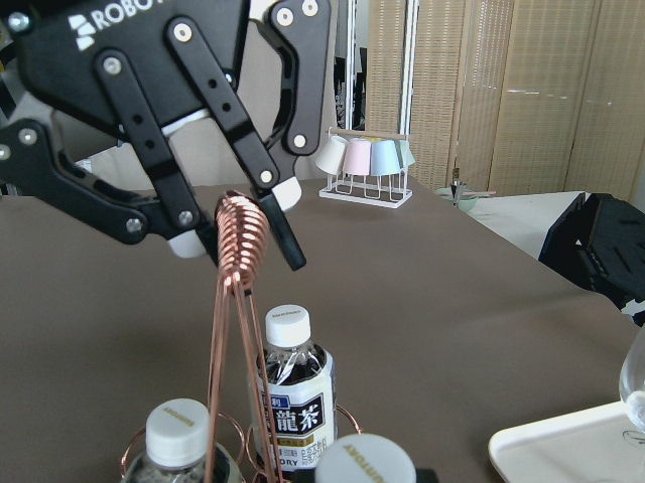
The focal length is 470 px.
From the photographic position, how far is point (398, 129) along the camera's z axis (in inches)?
56.81

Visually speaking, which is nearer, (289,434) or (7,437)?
(289,434)

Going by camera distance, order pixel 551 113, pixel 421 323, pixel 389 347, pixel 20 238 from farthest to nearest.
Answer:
pixel 551 113 → pixel 20 238 → pixel 421 323 → pixel 389 347

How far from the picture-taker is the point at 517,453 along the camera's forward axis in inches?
18.68

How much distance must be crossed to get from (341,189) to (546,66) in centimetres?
139.4

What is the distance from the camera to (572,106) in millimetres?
2190

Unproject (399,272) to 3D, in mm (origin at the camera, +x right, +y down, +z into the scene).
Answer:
(140, 59, 858)

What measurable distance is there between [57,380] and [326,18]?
581 mm

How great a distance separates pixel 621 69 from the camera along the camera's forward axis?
2150 mm

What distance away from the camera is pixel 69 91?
0.519 ft

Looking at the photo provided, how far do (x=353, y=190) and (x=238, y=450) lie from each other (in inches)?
36.48

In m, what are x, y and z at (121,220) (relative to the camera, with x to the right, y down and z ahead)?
(-0.076, -0.007, 0.175)

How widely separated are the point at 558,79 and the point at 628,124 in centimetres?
44.5

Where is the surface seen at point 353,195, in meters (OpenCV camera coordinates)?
(0.081, -0.122, 1.279)

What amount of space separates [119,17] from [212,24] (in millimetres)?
30

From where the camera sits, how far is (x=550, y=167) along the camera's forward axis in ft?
7.517

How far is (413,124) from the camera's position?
192.1cm

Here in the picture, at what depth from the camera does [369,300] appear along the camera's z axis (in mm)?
761

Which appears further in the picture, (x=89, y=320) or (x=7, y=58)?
(x=89, y=320)

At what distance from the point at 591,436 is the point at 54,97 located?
0.567m

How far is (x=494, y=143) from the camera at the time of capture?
2.212 meters

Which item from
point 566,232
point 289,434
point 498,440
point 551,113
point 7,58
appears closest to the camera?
point 7,58

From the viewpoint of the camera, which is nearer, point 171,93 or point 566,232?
point 171,93
